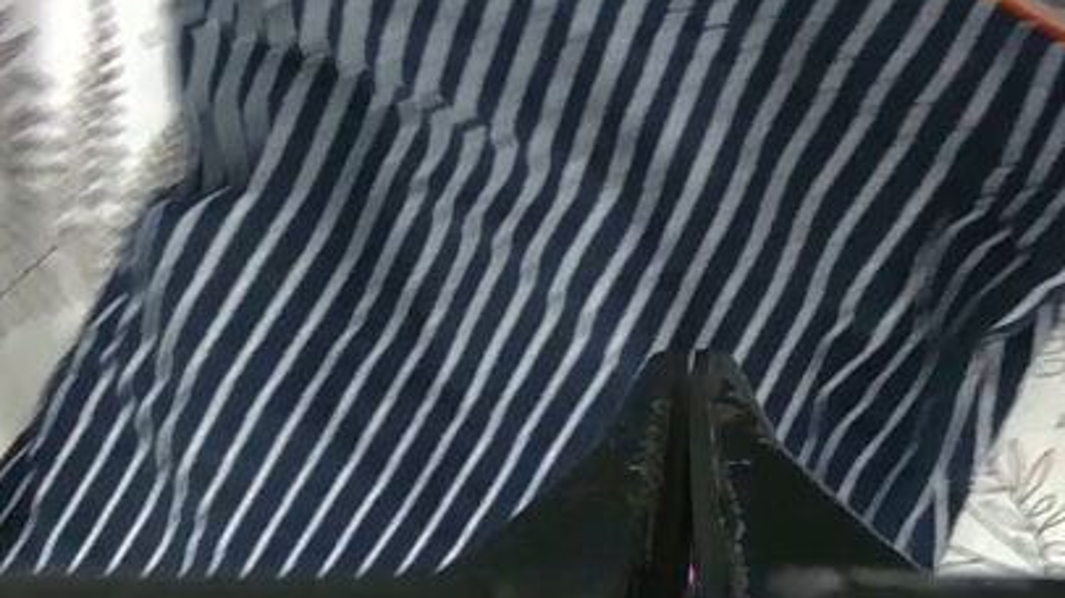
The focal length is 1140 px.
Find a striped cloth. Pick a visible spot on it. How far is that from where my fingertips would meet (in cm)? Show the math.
Where the fingertips would meet: at (691, 381), depth: about 14.9 cm
Striped cloth: at (615, 116), depth: about 18.1 cm
Forward = object depth - fingertip depth = 18.1 - 14.9 = 3.2 cm
Right of the fingertips: about -1.2 cm
Down from the fingertips: about -3.8 cm
Distance = sqrt(forward^2 + right^2 + down^2) = sqrt(3.2^2 + (-1.2)^2 + (-3.8)^2) = 5.1 cm
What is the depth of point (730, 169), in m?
0.179
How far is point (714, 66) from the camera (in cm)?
17.5
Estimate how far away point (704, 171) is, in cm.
18.0
